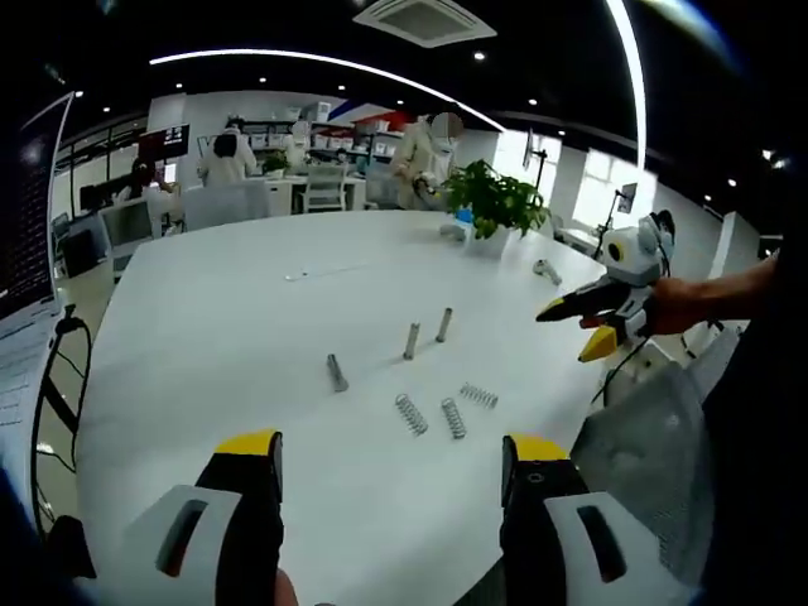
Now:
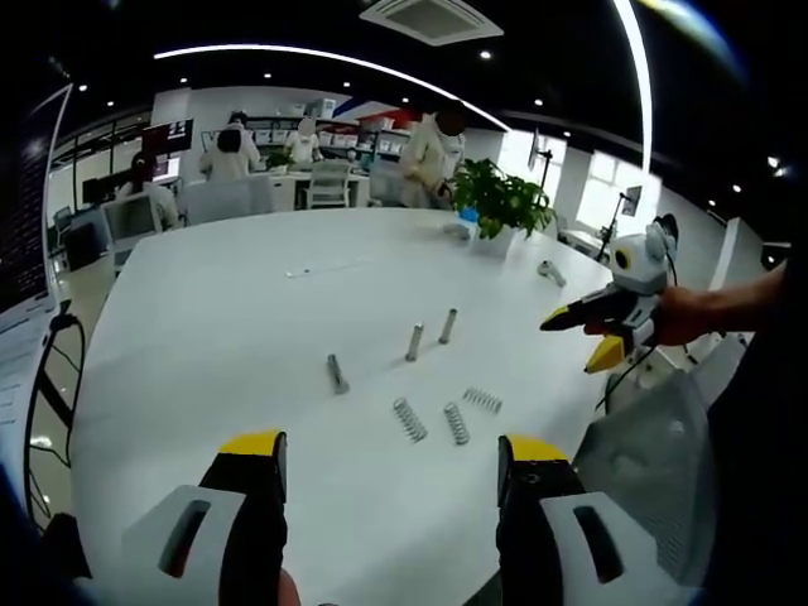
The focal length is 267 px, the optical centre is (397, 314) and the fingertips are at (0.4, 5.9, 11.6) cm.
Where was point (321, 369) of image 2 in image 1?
[320, 368]
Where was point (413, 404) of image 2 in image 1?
[414, 400]
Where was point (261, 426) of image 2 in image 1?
[259, 426]
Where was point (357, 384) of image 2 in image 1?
[355, 382]
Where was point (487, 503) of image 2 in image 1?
[489, 501]
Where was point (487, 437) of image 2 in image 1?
[484, 432]
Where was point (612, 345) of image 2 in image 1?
[606, 334]
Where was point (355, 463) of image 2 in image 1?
[356, 458]
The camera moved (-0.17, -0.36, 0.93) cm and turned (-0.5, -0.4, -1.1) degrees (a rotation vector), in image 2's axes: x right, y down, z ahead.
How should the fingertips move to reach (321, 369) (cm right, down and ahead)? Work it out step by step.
Same point in image 1: (320, 368)
Lens distortion: small
Without the rotation = (320, 368) rotated by (0.5, 0.4, 1.1) degrees = (321, 364)
Disparity in y = 364 - 369 = -5 px, too small to triangulate
Depth by eye: about 32.7 cm
Right of the camera: about -9.7 cm
Down from the camera: about 7.0 cm
Offset = (right, down, depth) - fingertips = (-9.7, 7.0, 32.7) - (0.4, 5.9, 11.6) = (-10.1, 1.1, 21.1) cm
If I closed now, would that point be between the fingertips? no
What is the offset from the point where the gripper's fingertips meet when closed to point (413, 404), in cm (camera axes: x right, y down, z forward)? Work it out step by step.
Same point in image 1: (414, 400)
Lens distortion: small
Without the rotation = (414, 400) rotated by (0.5, 0.4, 1.1) degrees = (414, 398)
Disparity in y = 398 - 404 = -6 px, too small to triangulate
Depth by eye: about 30.5 cm
Right of the camera: about 1.9 cm
Down from the camera: about 10.8 cm
Offset = (right, down, depth) - fingertips = (1.9, 10.8, 30.5) - (0.4, 5.9, 11.6) = (1.5, 4.9, 18.9) cm
If I closed now, would that point be between the fingertips? no
